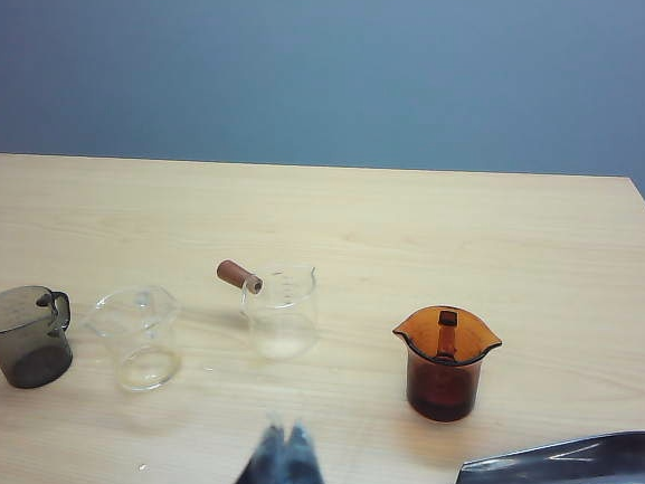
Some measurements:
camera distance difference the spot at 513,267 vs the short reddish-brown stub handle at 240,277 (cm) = 7.0
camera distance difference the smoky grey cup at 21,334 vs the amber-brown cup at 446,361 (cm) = 5.5
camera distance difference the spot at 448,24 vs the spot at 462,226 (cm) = 20.7
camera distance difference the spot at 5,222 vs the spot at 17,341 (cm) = 26.3
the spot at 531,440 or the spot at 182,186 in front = spot at 531,440
